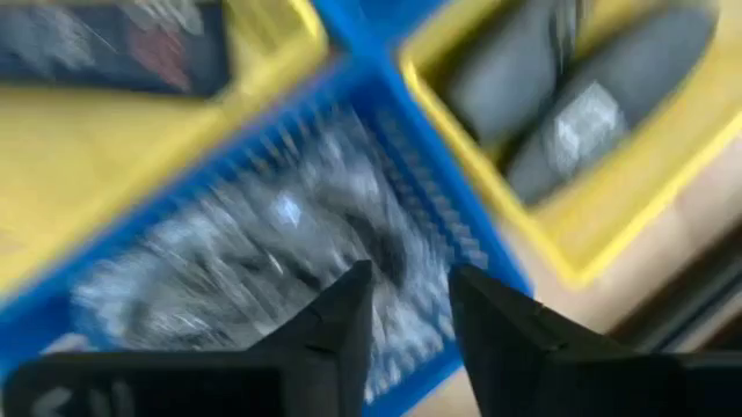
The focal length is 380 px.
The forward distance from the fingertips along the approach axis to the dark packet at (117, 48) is 6.6 centimeters.
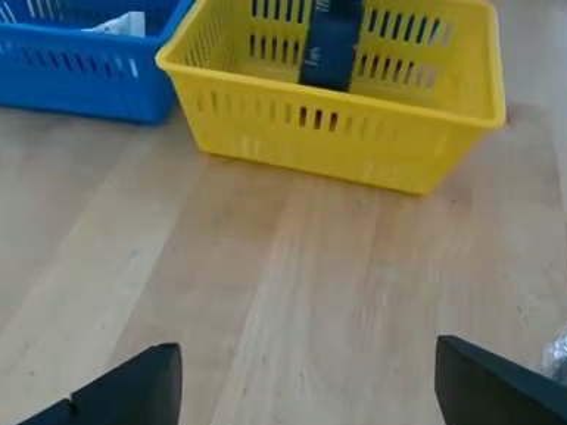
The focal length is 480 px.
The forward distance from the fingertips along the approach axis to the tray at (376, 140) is 13.2 centimeters.
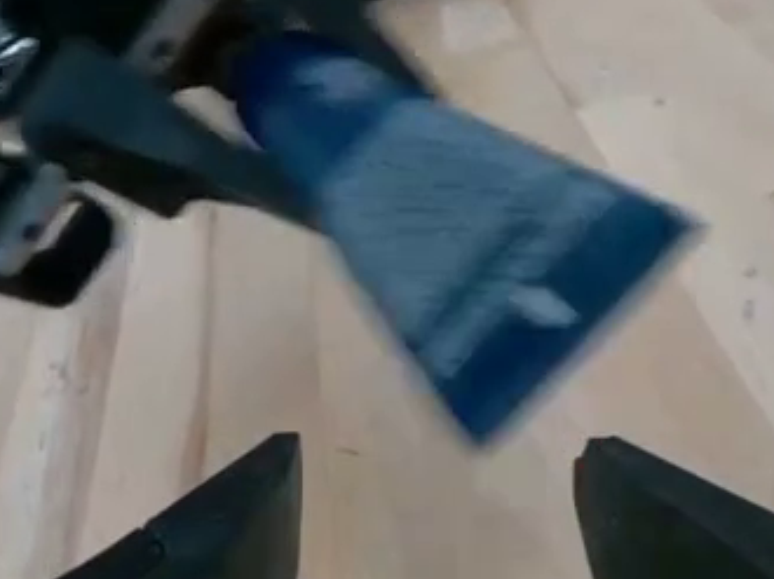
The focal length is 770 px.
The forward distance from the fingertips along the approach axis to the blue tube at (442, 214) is 3.0 centimeters.
